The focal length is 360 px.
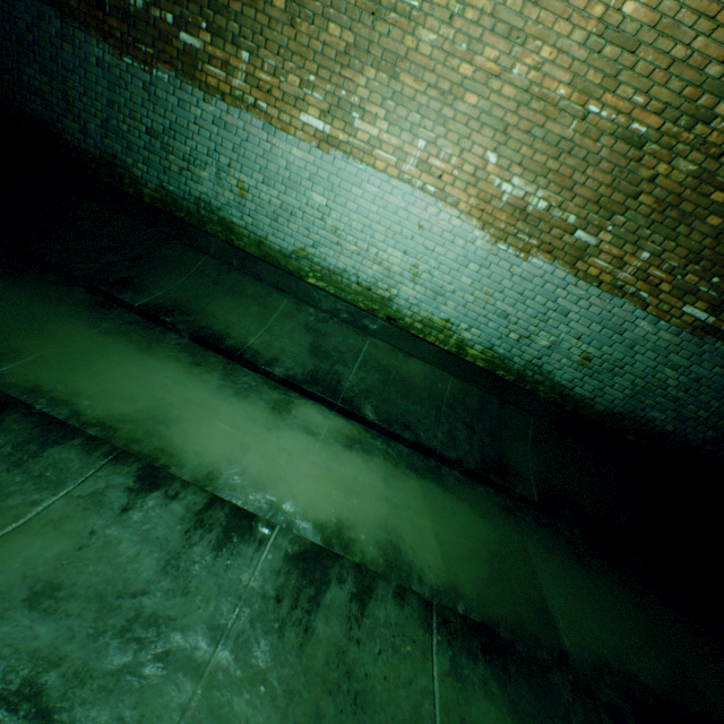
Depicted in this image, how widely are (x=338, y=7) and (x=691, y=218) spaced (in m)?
4.19

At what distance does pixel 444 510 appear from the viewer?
11.7 feet

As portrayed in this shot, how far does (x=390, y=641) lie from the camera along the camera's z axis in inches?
89.0

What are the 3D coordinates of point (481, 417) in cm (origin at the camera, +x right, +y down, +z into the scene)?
(159, 75, 482)

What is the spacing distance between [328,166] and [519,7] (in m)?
2.28

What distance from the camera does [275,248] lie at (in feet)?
16.3

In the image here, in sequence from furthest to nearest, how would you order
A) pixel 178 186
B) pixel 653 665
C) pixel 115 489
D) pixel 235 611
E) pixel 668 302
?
pixel 178 186, pixel 668 302, pixel 653 665, pixel 115 489, pixel 235 611

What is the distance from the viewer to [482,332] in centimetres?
489

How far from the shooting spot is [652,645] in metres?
3.26

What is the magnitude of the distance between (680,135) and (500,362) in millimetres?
2884

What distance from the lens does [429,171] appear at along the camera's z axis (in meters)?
4.16

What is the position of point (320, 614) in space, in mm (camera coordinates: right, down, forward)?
(-253, 1548, 2217)

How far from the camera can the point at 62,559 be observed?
1.87 m

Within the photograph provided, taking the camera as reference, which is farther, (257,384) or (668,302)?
(668,302)

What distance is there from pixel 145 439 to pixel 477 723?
9.53ft

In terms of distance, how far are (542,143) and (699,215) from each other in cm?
179

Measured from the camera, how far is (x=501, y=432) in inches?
188

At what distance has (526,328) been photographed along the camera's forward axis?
4750 millimetres

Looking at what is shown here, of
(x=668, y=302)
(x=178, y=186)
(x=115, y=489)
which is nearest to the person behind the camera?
(x=115, y=489)

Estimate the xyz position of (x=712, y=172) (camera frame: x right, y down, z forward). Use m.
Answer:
(3.37, -1.82, 3.49)

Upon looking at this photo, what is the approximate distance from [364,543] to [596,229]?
411cm

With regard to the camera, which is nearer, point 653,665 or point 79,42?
point 653,665
